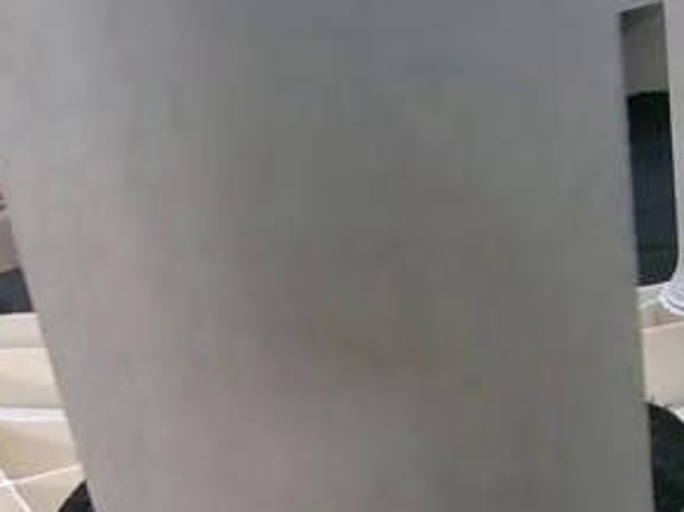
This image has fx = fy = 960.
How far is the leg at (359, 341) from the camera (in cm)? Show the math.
Real span ~ 3.5 cm
Edge pixels: (52, 363), (636, 322)
Span in pixels = sqrt((636 - 52)**2 + (363 - 322)**2) = 585 px
Distance from the camera = focal length * real span / span in pixels = 960 * 3.5 / 585 = 5.7 cm
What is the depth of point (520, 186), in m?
0.054
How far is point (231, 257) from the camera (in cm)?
5.3
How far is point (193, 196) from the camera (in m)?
0.053
